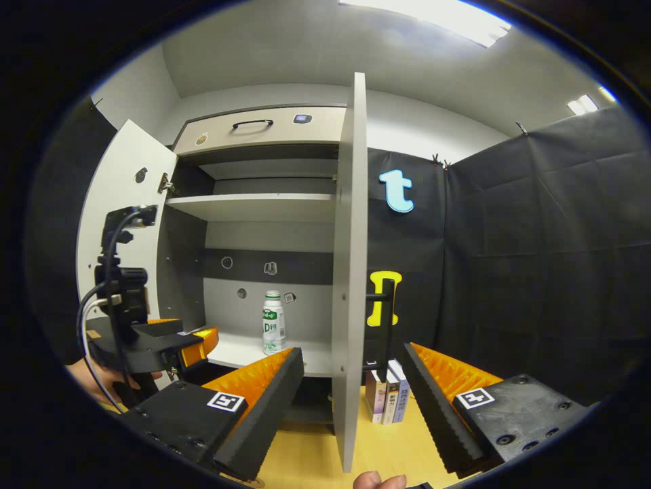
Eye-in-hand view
The depth gap between the point at (480,383) and the farther point at (379,175) is 43 inches.
From the viewpoint of this photo, the point at (440,241) is 44 inches away.
In terms of distance to the camera, between the point at (363,166) and the point at (217,236) the larger belongs to the point at (217,236).
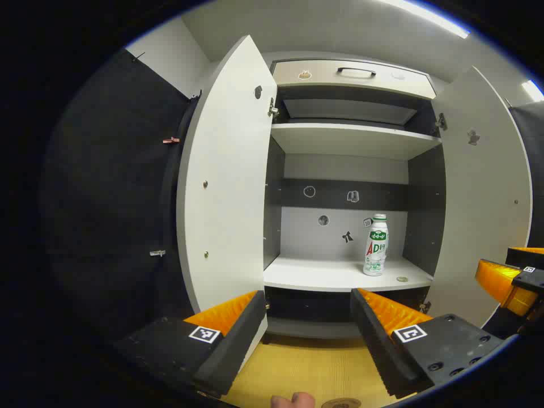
The depth gap between the point at (379,323) and the farther point at (182,106) is 34 inches.
From the viewpoint of this photo, the point at (266,89) is 14 inches away.
In terms of distance to the camera, between the small round disc at (402,279) and the point at (217,166) the larger belongs to the small round disc at (402,279).
